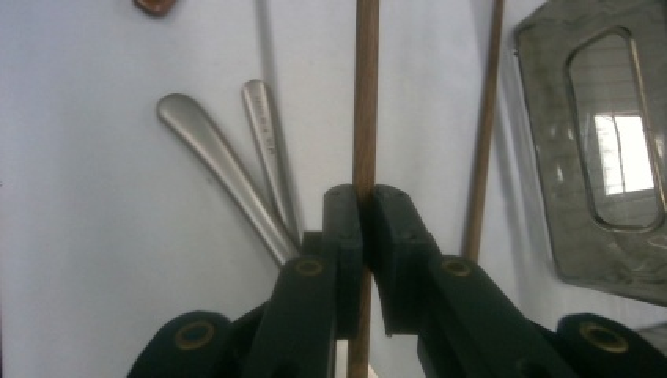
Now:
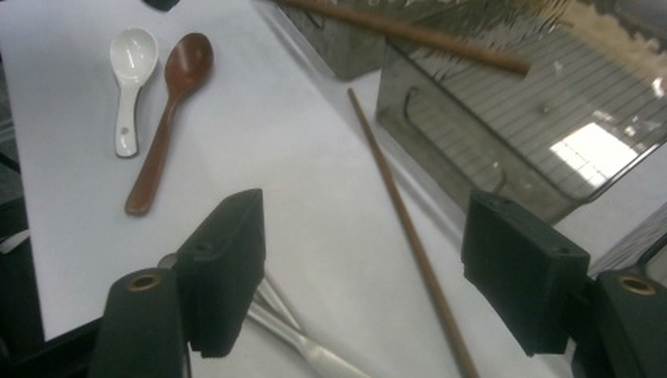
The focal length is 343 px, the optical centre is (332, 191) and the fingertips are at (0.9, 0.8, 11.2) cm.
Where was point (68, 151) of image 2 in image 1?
out of view
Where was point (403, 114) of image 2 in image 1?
[565, 54]
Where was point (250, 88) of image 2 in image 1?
out of view
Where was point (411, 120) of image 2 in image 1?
[571, 72]
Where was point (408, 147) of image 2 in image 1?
[532, 95]
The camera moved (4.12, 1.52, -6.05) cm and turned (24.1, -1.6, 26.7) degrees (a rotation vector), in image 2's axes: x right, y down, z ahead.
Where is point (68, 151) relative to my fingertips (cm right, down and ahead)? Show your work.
Match in image 1: out of view, so can't triangulate
Depth by eye ≈ 26.6 cm
Right of the camera ≈ -20.7 cm
Down from the camera ≈ -3.1 cm
From the fingertips = (right, down, depth) − fingertips = (-20.7, -3.1, 26.6) − (0.9, 0.8, 11.2) = (-21.6, -3.9, 15.4) cm
Between the fingers? no
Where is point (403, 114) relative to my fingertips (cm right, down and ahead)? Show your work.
Match in image 1: (565, 54)
Lens distortion: small
With the camera's turn undone = (565, 54) rotated by (-24.1, 1.6, -26.7) degrees = (502, 119)
Disparity in x = 502 − 403 = 99 px
Pixels from centre = 502 − 332 = 170 px
Depth = (focal length × move right − pixels from centre × move ahead) ÷ disparity = (343 × 4.12 − 170 × (-6.05)) ÷ 99 = (1413.16 − (-1028.5)) ÷ 99 = 2441.66 ÷ 99 = 24.7 cm
Right of the camera = (x − centre x) × depth ÷ focal length = (403 − 332) × 24.7 ÷ 343 = 5.1 cm
Down from the camera = (y − centre y) × depth ÷ focal length = (114 − 191) × 24.7 ÷ 343 = -5.5 cm
From the fingertips = (right, down, depth) − fingertips = (5.1, -5.5, 24.7) − (0.9, 0.8, 11.2) = (4.2, -6.3, 13.5) cm
Between the fingers? no
